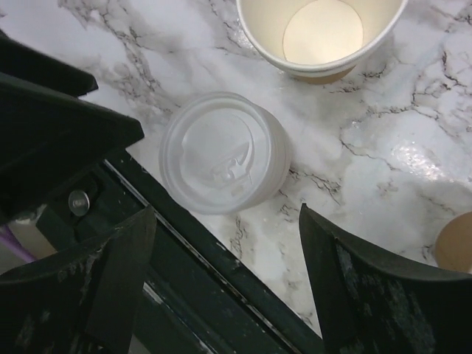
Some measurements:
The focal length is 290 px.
Exercise: find the lateral displacement from the fingertips to the paper cup at (x=324, y=33). Write numbers in words. -> Right: eight centimetres
Tell the distance of the fingers tips to the lid at (x=225, y=151). Write numbers in words. -> Nine centimetres
How far is the paper cup at (x=324, y=33) beyond where the jaws currently end, along the gripper axis? Write numbers in words. -> Sixteen centimetres
